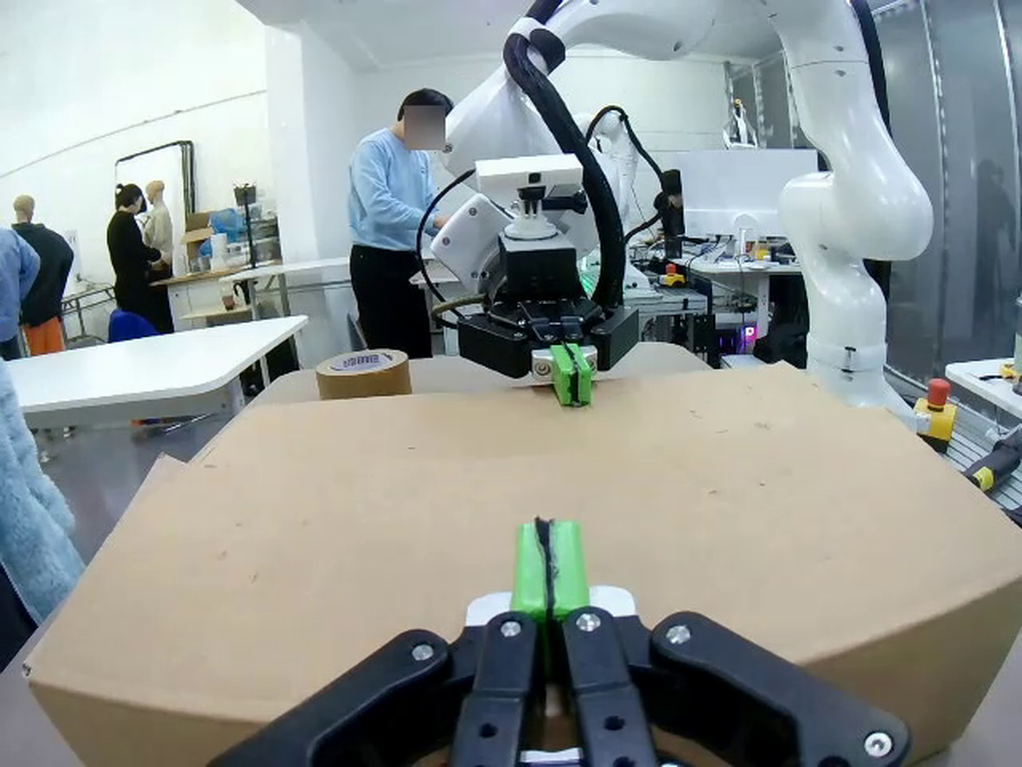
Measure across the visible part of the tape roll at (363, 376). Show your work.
True size ≈ 10.4 cm
Opposite edges: (316, 377), (408, 370)
Size in pixels = sqrt((408 - 316)^2 + (377 - 370)^2) = 92 px
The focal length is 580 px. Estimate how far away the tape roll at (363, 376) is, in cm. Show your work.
Depth = focal length * true size / size in pixels = 580 * 10.4 / 92 = 65.6 cm
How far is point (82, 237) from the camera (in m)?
4.687
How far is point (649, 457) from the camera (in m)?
0.243
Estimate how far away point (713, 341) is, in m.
2.364
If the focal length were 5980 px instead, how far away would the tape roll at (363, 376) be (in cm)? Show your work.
Depth = focal length * true size / size in pixels = 5980 * 10.4 / 92 = 676.0 cm
